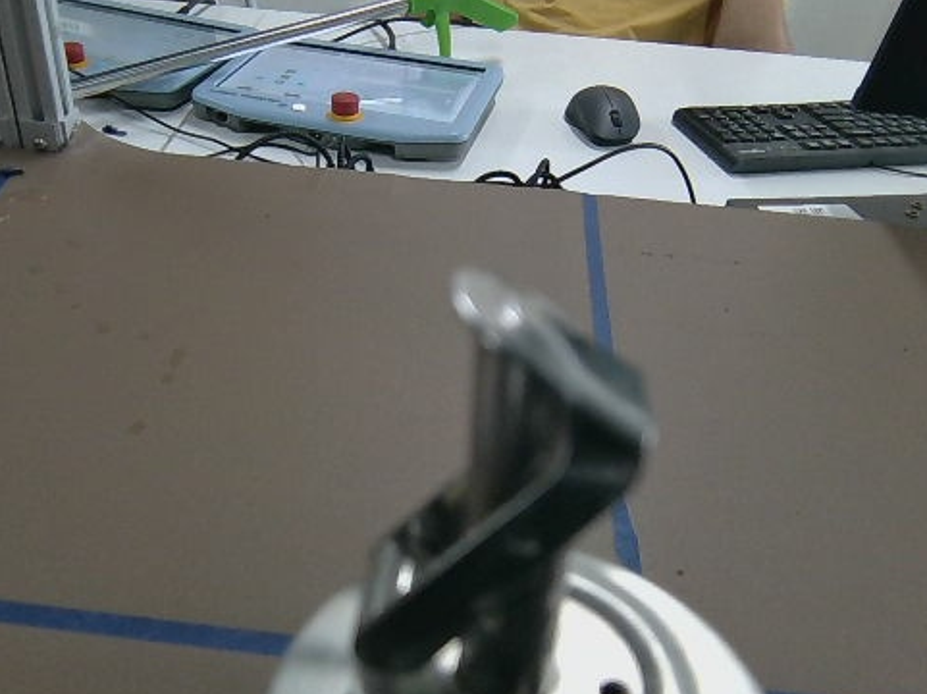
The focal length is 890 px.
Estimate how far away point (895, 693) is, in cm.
33.3
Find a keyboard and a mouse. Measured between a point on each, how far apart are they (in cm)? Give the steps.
Keyboard: pixel (791, 135), depth ≈ 95.3 cm
Mouse: pixel (602, 114), depth ≈ 95.9 cm
Difference in the image plane ≈ 20.2 cm
Depth difference = 95.9 - 95.3 = 0.6 cm
Straight-line distance = √(difference in the image plane² + depth difference²) = √(20.2² + 0.6²) = 20.2 cm
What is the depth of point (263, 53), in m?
1.033
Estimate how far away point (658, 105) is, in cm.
104.8
